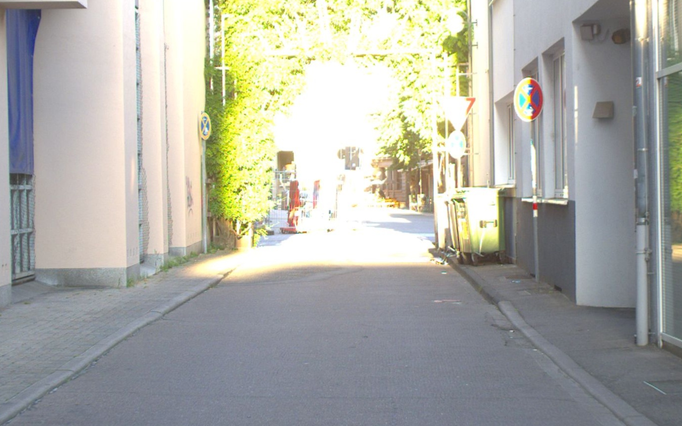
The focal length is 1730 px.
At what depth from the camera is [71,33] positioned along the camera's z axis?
81.5 ft

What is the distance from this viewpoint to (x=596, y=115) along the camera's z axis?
20.4 meters

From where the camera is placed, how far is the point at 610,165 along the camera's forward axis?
66.5 ft

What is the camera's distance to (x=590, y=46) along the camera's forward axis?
20.4 m

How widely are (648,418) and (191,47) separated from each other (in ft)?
78.3

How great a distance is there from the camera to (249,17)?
40396 mm

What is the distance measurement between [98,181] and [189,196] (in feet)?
31.6

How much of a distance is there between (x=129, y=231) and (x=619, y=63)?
8.13 m

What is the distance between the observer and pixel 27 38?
23253 mm

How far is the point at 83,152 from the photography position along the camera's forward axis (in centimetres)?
2486

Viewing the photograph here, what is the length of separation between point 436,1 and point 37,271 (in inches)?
726

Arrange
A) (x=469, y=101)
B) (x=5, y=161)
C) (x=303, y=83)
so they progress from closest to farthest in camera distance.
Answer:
(x=5, y=161) → (x=469, y=101) → (x=303, y=83)

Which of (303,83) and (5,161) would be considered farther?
(303,83)

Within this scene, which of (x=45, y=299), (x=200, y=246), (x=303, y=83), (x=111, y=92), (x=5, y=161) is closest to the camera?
(x=5, y=161)

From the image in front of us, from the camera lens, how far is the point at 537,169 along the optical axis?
27.2 m

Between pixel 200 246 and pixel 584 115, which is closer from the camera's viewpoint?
pixel 584 115

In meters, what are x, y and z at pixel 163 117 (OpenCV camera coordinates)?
(-3.08, -1.65, 30.03)

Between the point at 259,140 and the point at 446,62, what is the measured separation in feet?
15.6

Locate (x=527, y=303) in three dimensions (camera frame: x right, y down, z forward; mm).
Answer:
(2317, 1121, 21490)

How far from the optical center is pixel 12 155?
2050 centimetres

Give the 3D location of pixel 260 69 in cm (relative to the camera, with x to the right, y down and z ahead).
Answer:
(-189, -333, 4039)

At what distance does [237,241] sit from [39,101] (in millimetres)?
16364

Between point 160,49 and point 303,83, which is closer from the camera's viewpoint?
point 160,49
